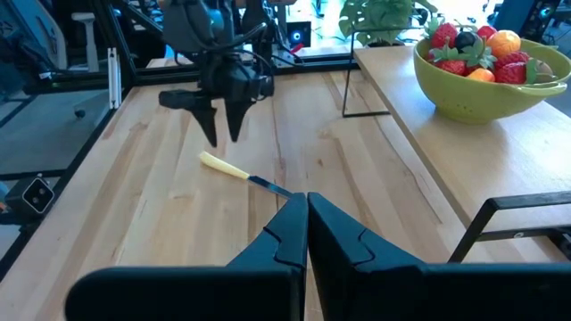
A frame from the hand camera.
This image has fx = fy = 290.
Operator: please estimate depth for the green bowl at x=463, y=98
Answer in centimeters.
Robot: 29.2 centimetres
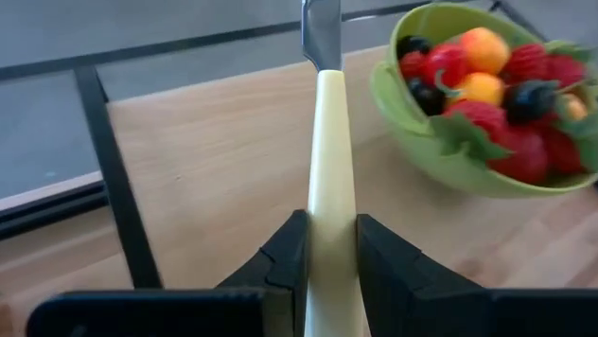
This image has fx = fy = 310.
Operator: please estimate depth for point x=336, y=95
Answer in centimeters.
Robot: 11.4 centimetres
